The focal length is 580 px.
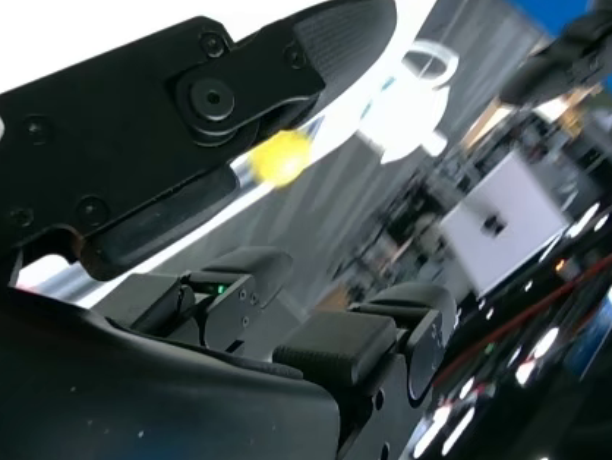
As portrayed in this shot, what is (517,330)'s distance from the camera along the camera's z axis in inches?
192.15

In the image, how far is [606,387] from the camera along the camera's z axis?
11.717ft

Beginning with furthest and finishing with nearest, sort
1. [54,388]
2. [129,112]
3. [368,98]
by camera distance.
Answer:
[368,98]
[129,112]
[54,388]

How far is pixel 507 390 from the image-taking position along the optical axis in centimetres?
429.0

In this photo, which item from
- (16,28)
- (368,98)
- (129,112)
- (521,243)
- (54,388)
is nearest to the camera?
(54,388)

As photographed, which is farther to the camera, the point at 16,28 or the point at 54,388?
the point at 16,28

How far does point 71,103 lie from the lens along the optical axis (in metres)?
0.076

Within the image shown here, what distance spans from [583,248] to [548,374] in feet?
4.413

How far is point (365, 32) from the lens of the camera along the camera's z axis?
101mm

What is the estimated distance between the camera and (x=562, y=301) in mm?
4676

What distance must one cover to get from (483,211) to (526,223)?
0.128 m

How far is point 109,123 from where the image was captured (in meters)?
0.078

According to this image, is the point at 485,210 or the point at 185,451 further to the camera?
the point at 485,210

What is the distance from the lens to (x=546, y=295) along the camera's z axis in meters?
4.841

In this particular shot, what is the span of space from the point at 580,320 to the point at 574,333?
0.162 meters

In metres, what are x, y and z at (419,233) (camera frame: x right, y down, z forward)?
(0.816, 0.027, 4.112)

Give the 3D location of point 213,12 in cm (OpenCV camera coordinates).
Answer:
(-6.3, -14.9, 40.2)

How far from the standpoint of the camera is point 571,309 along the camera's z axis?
448.6 cm

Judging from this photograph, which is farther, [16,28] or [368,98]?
[368,98]

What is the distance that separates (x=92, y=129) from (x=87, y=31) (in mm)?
282

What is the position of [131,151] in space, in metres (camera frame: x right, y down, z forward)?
(-0.023, -0.011, 0.079)

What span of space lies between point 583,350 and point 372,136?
13.049 feet

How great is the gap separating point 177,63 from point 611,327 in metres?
4.548
